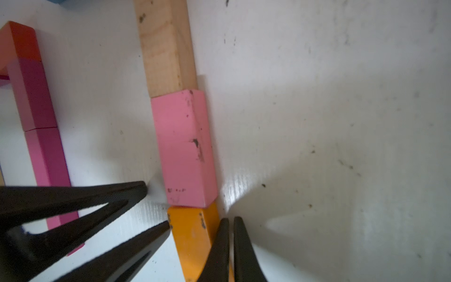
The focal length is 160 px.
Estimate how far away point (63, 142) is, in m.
0.157
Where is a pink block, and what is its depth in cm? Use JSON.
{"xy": [179, 109], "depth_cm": 8.4}
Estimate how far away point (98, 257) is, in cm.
6.9
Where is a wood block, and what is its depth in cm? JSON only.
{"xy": [162, 16], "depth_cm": 8.1}
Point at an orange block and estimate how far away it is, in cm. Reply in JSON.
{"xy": [195, 223], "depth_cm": 8.7}
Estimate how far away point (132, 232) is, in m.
0.139
